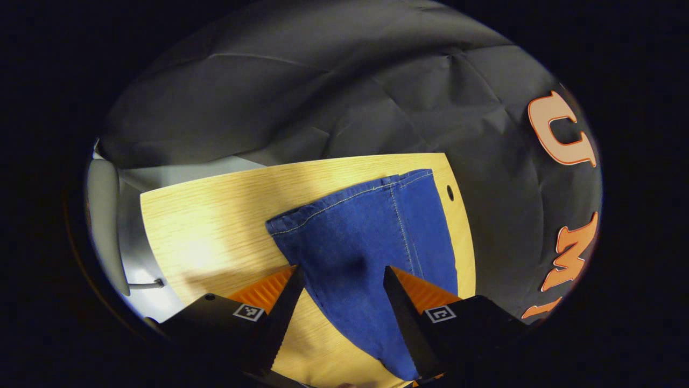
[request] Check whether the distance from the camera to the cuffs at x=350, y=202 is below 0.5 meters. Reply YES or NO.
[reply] YES
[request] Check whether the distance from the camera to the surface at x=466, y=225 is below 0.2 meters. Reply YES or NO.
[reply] NO
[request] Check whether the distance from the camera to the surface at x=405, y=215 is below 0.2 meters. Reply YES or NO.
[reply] NO
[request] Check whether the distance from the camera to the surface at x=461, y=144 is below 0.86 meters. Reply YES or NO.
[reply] YES
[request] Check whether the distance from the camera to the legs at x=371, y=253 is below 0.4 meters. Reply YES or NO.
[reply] YES
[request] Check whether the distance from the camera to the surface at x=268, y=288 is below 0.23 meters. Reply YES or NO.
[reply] YES
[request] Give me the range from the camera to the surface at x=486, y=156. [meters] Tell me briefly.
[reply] 0.46 meters, roughly.
